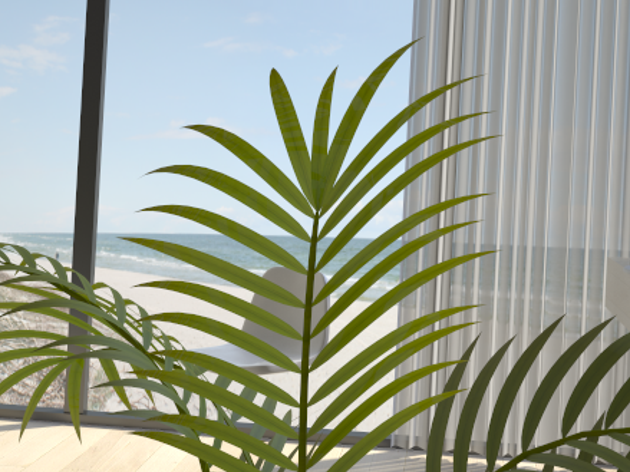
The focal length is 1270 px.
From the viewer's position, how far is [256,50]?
15.0 m

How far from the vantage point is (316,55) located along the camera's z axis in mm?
15018

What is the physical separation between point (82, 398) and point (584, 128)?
2.15m

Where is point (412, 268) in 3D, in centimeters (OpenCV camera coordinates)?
(35, 12, 465)

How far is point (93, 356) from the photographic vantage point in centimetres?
99

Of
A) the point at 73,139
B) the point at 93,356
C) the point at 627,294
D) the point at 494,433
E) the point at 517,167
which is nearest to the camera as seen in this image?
the point at 93,356

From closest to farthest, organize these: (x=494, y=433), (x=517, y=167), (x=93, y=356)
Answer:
(x=93, y=356) → (x=494, y=433) → (x=517, y=167)

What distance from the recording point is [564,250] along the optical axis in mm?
4573

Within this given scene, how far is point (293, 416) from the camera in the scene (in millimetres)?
15304

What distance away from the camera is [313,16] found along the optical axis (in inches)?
590

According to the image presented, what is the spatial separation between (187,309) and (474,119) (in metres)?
10.8

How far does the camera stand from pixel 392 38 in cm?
1493

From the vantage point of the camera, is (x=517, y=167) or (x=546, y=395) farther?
(x=517, y=167)

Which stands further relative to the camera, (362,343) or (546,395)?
(362,343)

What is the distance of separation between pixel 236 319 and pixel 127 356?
14283 millimetres

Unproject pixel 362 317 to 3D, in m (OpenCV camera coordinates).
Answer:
(0.04, 0.06, 0.97)

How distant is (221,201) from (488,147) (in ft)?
34.9

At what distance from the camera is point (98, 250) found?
49.2 feet

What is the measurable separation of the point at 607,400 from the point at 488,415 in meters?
0.43

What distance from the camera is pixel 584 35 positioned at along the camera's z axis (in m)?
4.55

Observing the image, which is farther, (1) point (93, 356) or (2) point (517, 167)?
(2) point (517, 167)

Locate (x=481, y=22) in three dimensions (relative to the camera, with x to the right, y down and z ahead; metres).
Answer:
(0.61, -0.78, 4.59)

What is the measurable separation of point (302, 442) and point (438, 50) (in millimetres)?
3778
